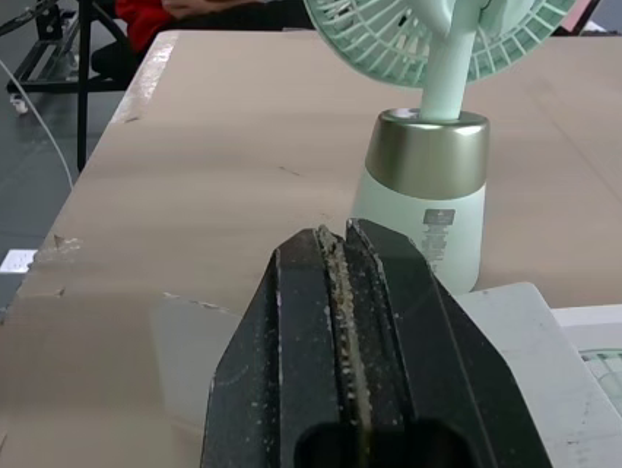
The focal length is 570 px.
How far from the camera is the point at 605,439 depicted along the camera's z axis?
155 mm

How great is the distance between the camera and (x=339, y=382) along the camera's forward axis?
63 mm

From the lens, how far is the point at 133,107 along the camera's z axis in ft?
1.647

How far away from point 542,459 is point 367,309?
0.080 feet

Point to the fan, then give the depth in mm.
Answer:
(454, 2), 236 mm

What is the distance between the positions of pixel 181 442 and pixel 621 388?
0.547 ft

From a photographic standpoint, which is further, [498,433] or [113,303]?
[113,303]

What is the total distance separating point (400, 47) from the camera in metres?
0.273

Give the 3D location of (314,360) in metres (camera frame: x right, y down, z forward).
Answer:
(0.000, 0.014, 0.064)

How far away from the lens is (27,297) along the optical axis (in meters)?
0.308

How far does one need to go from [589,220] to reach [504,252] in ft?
0.249

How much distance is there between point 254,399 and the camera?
6.4 cm

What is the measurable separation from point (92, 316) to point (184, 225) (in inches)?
3.46

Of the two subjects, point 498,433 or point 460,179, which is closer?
point 498,433

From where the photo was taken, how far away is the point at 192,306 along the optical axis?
0.677ft

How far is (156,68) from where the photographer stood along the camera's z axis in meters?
0.579

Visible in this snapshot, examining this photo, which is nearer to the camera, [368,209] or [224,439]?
[224,439]

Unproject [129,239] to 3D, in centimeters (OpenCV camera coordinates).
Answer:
(-11.3, 0.3, 35.2)
